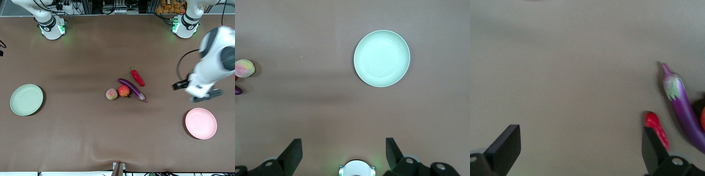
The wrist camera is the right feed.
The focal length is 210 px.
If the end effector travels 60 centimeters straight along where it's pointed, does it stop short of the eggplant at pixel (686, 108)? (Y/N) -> N
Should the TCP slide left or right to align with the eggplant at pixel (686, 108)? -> right
